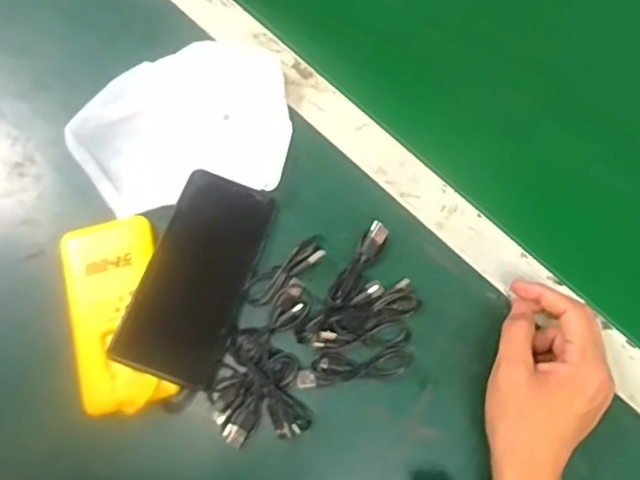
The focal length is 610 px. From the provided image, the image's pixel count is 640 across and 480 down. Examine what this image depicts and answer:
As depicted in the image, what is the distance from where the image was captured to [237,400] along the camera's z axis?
0.453m

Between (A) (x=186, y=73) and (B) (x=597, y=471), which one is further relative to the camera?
(A) (x=186, y=73)

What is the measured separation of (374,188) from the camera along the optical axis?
19.72 inches

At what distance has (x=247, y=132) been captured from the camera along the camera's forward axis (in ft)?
1.650

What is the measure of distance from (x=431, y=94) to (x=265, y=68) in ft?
1.610

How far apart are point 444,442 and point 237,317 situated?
180mm

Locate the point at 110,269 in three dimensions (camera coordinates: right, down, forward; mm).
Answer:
(-159, 22, 466)

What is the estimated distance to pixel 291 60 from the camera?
52.4 cm

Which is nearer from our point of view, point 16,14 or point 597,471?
point 597,471

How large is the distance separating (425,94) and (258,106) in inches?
19.80

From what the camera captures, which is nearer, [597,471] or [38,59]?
[597,471]

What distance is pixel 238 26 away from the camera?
0.531 metres

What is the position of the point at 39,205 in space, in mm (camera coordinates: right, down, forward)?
(-228, -28, 498)

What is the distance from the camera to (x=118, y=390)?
0.450 metres

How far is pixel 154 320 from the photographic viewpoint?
1.515 feet

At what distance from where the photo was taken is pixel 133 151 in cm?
48.5

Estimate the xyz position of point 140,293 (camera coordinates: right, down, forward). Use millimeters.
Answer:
(-135, 39, 464)

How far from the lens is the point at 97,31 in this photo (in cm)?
53.2

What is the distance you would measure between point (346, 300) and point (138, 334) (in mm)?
156

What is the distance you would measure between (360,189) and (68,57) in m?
0.278

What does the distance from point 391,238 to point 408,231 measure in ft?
0.049
